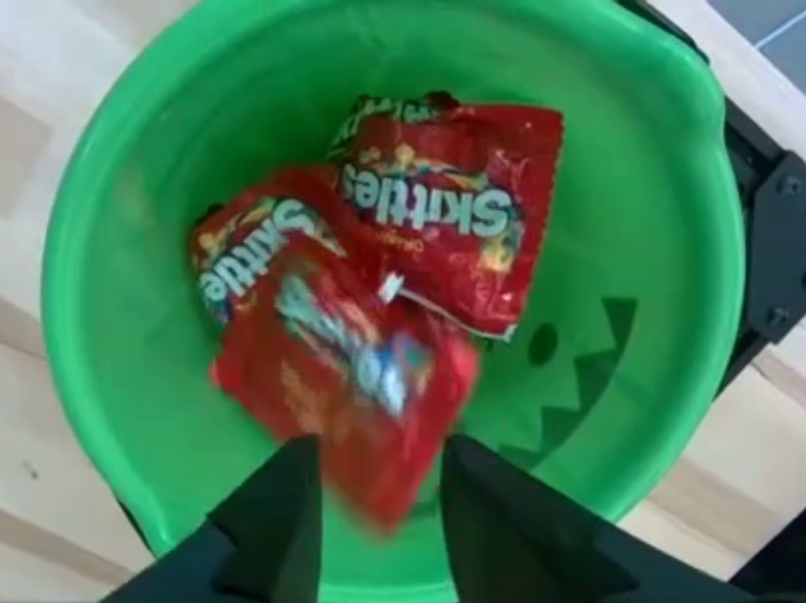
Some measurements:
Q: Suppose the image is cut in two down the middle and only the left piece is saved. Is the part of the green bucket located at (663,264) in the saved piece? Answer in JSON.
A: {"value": "no"}
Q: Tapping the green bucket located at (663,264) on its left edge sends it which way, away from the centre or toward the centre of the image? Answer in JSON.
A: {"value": "away from the centre"}
